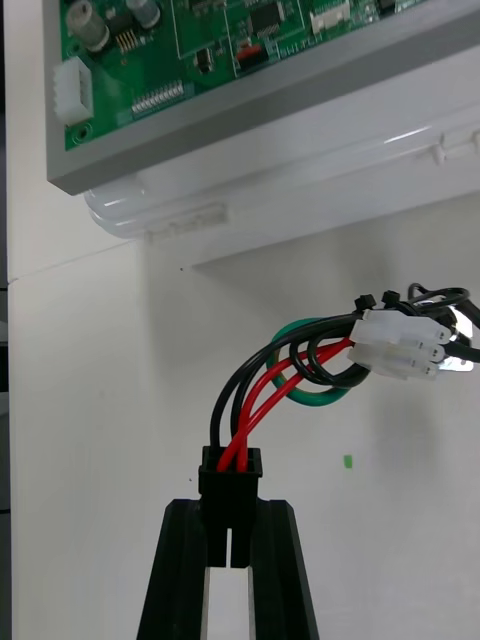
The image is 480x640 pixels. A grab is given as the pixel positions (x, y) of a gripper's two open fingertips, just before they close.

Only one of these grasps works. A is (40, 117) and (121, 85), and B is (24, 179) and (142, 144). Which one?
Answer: A

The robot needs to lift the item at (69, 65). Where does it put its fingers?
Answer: [[44, 108], [115, 79]]

